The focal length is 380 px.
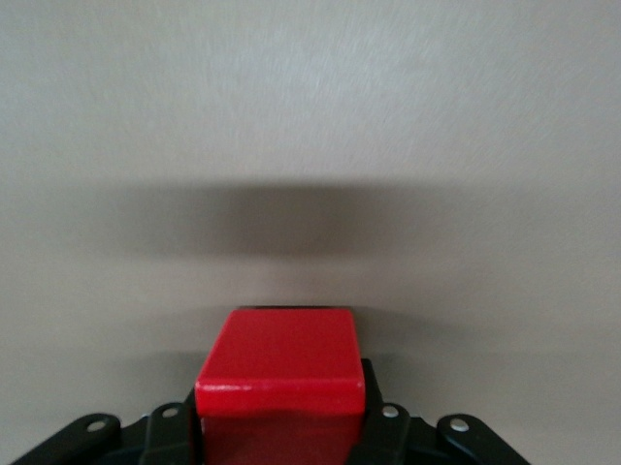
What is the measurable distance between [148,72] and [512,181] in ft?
0.458

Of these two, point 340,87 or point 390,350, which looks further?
point 390,350

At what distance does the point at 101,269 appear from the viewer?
0.153 meters

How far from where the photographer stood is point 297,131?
13.8cm

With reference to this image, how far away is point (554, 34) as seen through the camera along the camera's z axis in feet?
0.421

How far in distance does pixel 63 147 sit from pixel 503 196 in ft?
0.551

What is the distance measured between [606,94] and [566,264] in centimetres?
6.4

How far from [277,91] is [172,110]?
0.129 feet

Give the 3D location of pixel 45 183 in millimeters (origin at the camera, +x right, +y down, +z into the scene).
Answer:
(-104, -21, 145)

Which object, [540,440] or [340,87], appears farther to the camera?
[540,440]

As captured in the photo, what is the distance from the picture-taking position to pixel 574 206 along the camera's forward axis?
0.143 metres

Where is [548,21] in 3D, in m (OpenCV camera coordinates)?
(0.080, -0.074, 0.127)

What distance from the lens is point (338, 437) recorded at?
114 millimetres

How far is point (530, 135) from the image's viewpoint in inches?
5.37

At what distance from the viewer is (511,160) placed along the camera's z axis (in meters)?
0.139

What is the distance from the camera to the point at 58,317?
6.25 inches

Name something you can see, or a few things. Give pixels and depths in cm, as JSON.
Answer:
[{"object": "red block", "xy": [281, 364], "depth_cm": 11.8}]
